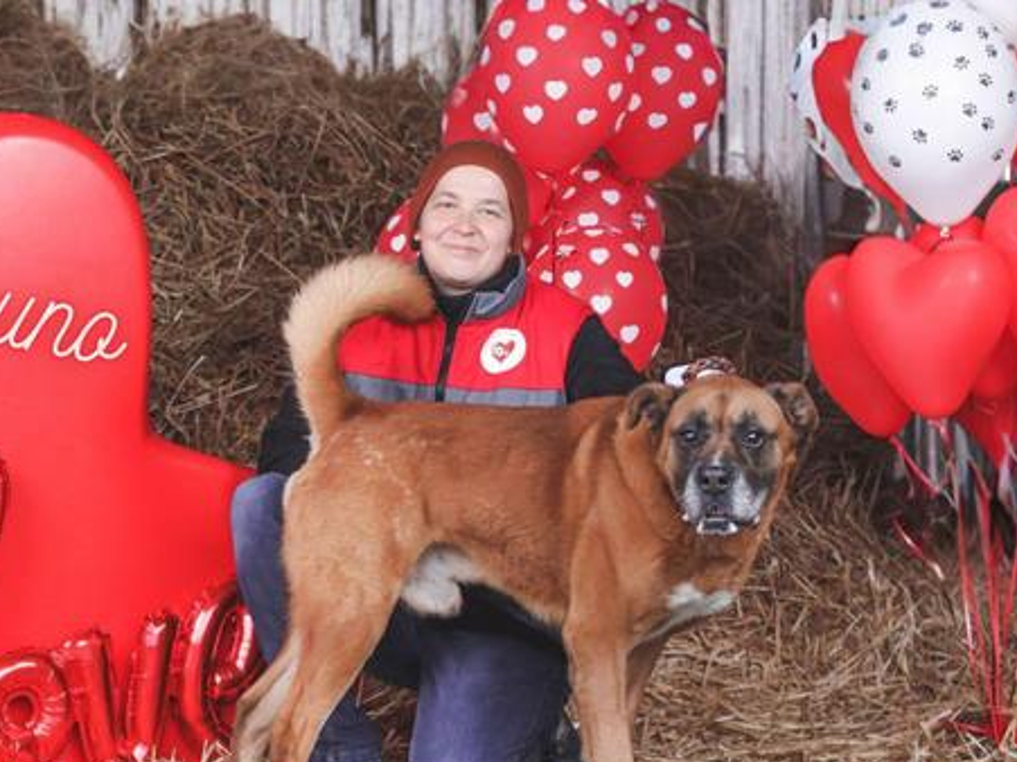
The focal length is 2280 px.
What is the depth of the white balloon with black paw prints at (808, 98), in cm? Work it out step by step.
Endpoints: (826, 18), (843, 184)
Physical size ≈ 36.4 cm
Size in the image = √((843 - 826)² + (184 - 18)²) = 167 px
Distance = focal length · physical size / size in the image = 2280 · 36.4 / 167 = 497.0 cm
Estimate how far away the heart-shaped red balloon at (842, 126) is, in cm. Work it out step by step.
Endpoints: (851, 31), (898, 217)
Physical size ≈ 40.0 cm
Size in the image = √((898 - 851)² + (217 - 31)²) = 192 px
Distance = focal length · physical size / size in the image = 2280 · 40.0 / 192 = 475.0 cm
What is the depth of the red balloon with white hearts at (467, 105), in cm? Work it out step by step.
Endpoints: (472, 66), (472, 140)
Physical size ≈ 17.3 cm
Size in the image = 140 - 66 = 74 px
Distance = focal length · physical size / size in the image = 2280 · 17.3 / 74 = 533.0 cm
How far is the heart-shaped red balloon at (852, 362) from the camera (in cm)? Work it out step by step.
Endpoints: (817, 267), (887, 440)
Physical size ≈ 38.2 cm
Size in the image = √((887 - 817)² + (440 - 267)²) = 187 px
Distance = focal length · physical size / size in the image = 2280 · 38.2 / 187 = 465.8 cm
